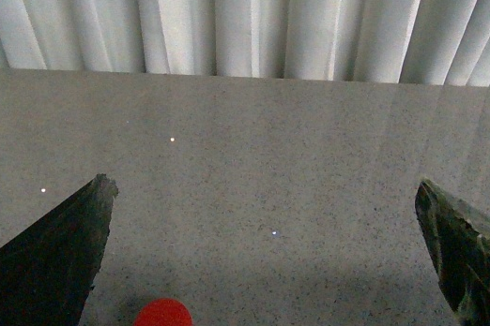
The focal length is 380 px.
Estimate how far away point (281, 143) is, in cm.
52.3
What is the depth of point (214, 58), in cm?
71.7
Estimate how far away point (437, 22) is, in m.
0.620
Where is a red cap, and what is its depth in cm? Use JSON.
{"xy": [163, 317], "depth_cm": 24.1}
